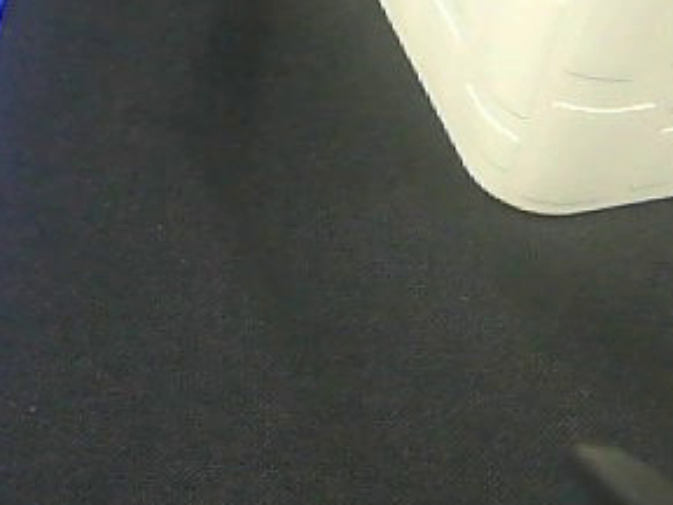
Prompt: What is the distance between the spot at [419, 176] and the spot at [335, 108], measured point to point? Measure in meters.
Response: 0.045 meters

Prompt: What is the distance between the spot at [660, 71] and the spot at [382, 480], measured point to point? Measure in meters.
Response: 0.156 meters

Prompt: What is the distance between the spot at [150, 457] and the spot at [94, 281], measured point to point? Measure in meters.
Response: 0.070 meters

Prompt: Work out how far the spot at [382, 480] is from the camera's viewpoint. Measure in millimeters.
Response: 375 millimeters

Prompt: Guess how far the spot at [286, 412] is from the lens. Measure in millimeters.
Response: 384 millimeters

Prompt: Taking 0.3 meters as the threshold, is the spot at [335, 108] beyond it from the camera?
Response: yes

